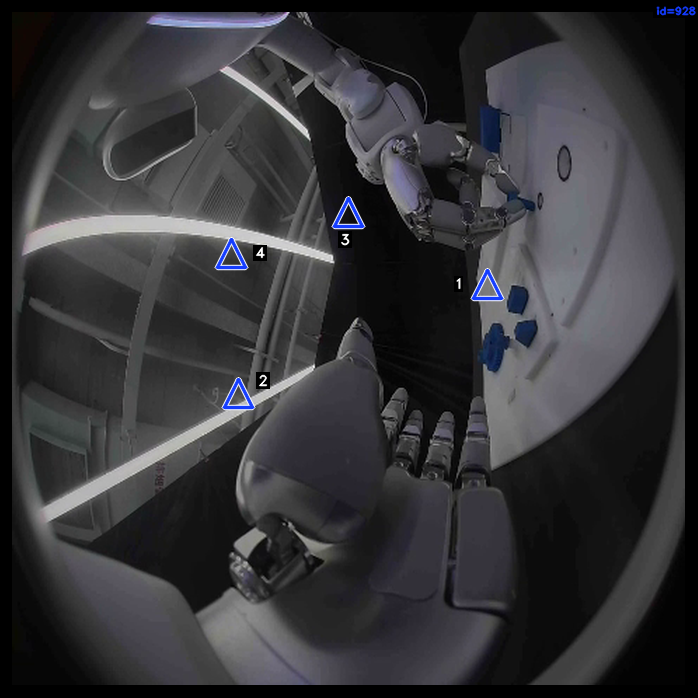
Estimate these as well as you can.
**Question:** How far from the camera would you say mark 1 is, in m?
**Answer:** 0.29

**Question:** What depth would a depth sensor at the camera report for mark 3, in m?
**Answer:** 1.46

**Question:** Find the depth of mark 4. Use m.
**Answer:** 2.06

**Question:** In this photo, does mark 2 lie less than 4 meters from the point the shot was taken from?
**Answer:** Yes

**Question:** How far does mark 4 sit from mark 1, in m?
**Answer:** 2.68

